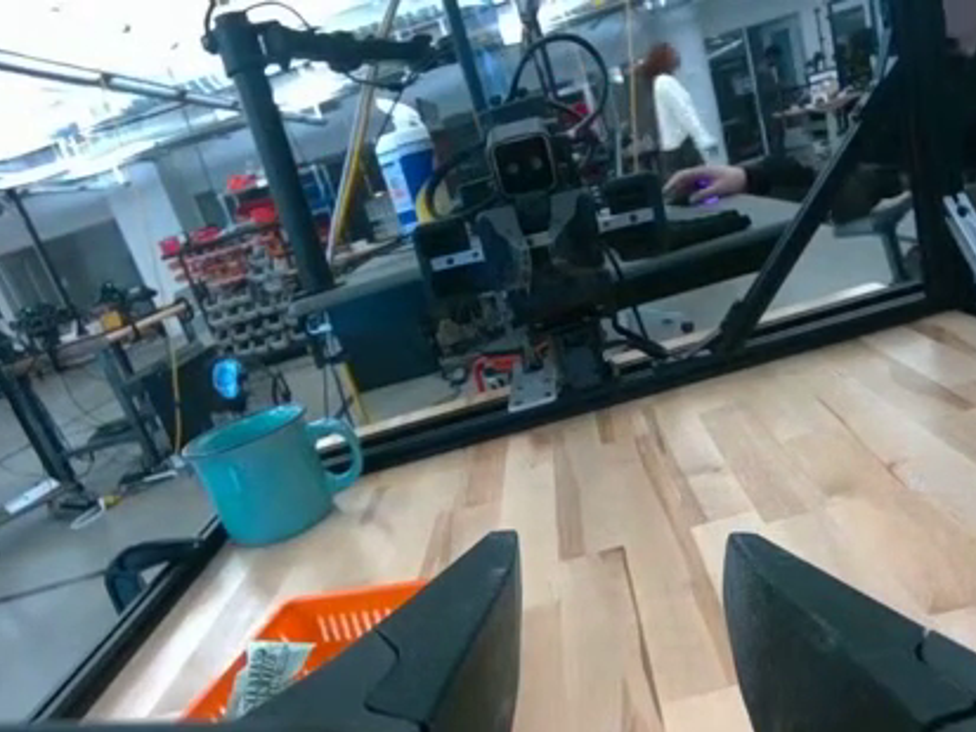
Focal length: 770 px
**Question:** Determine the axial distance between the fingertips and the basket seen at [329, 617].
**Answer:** Counting only the direction the gripper points, the basket seen at [329, 617] is ahead of the jaw tips by 8.7 in.

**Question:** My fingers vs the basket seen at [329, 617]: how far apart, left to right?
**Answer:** The left/right gap between the gripper fingers and the basket seen at [329, 617] measures 4.7 in left.

